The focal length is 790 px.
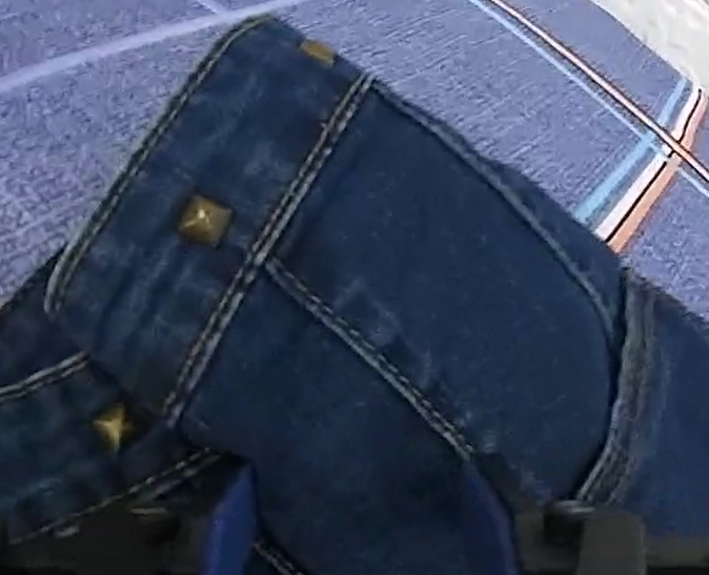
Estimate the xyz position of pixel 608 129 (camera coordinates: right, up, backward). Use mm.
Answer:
(131, 81, -380)

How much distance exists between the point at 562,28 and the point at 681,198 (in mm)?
141

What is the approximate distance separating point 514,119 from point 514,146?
22 millimetres

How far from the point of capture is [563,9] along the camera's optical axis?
470 mm

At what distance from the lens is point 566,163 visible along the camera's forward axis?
0.338 m

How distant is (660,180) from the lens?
36.9 cm

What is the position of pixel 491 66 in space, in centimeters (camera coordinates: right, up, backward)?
(6.8, 10.9, -36.9)

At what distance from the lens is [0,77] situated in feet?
0.745

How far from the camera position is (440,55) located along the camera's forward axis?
1.169 ft

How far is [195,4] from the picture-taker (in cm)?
29.8

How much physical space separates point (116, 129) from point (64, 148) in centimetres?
2.0

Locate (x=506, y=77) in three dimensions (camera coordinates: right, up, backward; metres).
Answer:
(0.075, 0.104, -0.369)

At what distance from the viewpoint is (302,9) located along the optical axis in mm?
330

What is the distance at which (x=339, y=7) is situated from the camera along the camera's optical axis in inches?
13.51

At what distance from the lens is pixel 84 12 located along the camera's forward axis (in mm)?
266

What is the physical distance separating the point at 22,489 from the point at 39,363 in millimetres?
30
